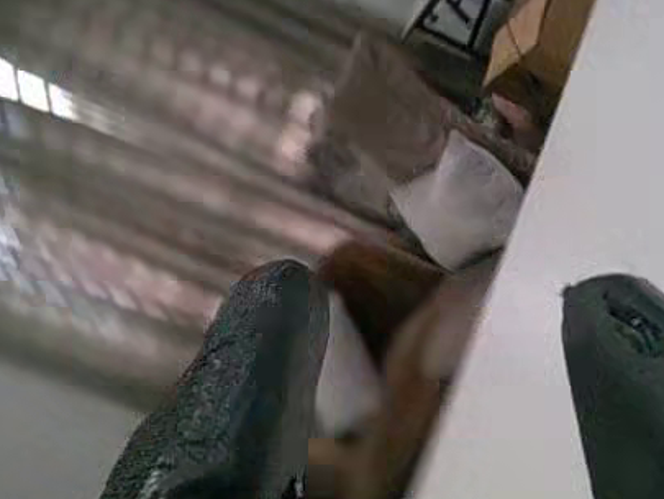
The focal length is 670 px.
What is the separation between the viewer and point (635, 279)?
0.088 m

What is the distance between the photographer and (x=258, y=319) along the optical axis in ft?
0.259

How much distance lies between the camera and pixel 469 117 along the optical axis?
1.289 meters

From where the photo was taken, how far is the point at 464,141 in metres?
1.268

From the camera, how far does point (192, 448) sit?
2.50 inches

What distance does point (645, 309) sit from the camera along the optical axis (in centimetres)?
7.7

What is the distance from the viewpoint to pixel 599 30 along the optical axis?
1.983 feet
